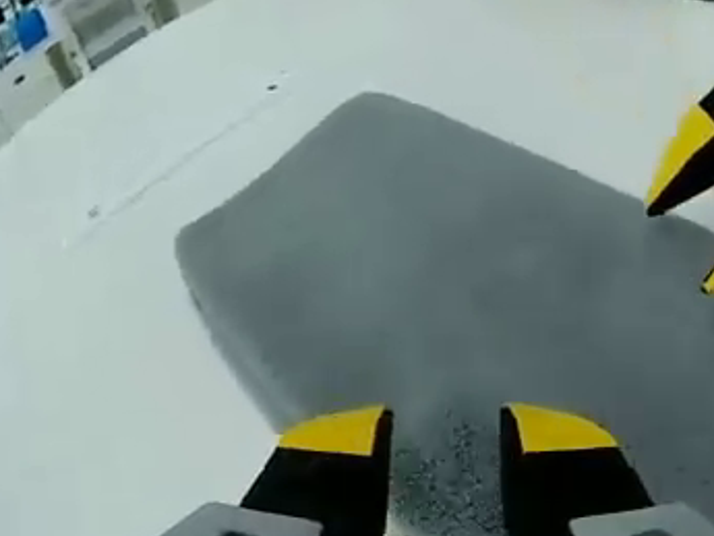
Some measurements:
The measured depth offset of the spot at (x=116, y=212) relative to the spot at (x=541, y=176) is 124 millimeters.
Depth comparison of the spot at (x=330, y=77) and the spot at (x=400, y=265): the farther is the spot at (x=330, y=77).
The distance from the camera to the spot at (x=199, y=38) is 594 millimeters.
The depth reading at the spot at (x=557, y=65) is 293 millimeters.
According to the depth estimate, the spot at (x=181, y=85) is 468 millimeters from the camera.
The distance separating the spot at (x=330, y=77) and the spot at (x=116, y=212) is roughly 219 millimeters.
